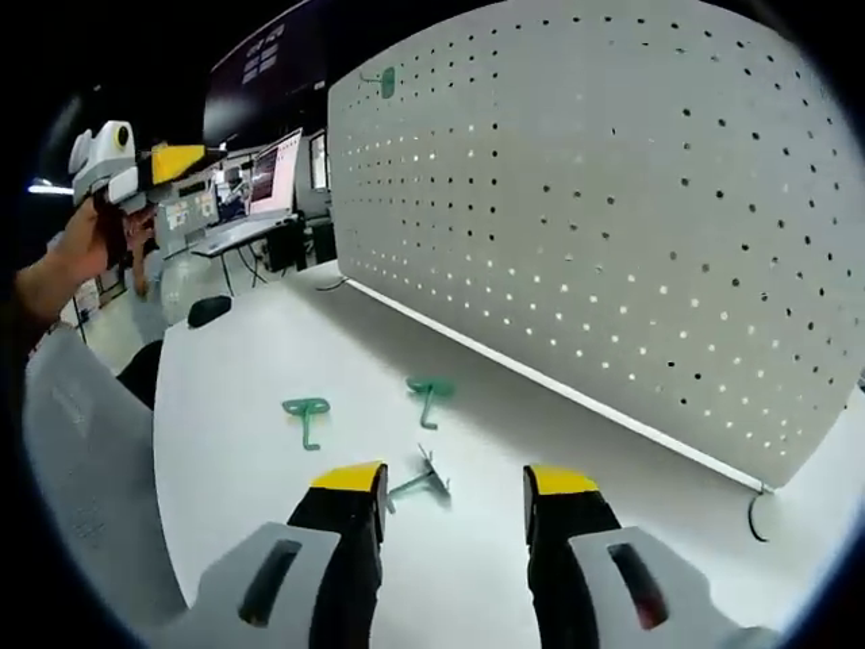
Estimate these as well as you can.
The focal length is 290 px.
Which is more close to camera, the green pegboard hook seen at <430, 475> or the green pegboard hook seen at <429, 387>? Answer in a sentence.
From the camera's viewpoint, the closer of the green pegboard hook seen at <430, 475> and the green pegboard hook seen at <429, 387> is the green pegboard hook seen at <430, 475>.
